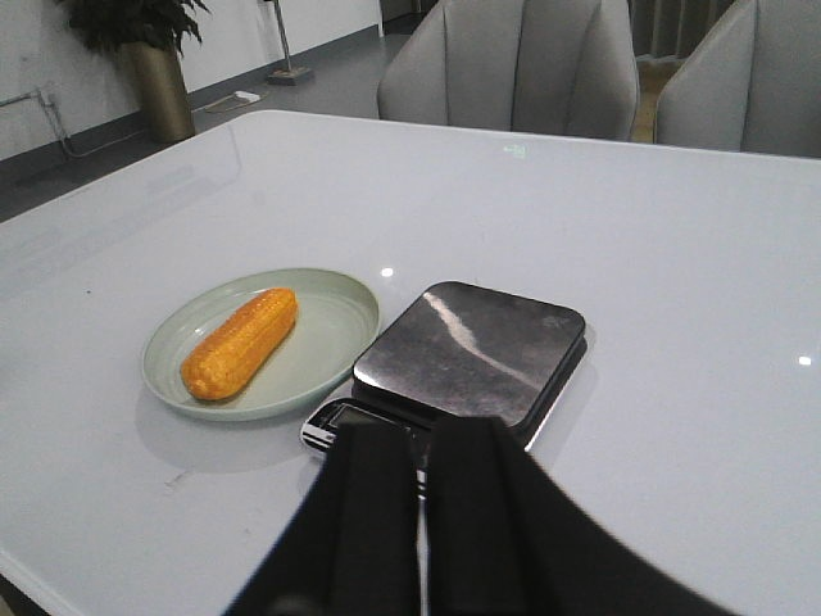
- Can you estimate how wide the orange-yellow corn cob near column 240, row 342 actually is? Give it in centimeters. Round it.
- Something like 5 centimeters.
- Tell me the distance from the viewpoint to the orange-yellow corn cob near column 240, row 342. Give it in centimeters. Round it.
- I'd estimate 49 centimeters.
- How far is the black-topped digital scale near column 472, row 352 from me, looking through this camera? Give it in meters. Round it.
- 0.45 meters, roughly.
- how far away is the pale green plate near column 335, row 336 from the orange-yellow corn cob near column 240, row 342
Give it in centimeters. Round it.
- 8 centimeters
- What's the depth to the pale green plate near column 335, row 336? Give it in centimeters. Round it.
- Roughly 54 centimeters from the viewpoint.
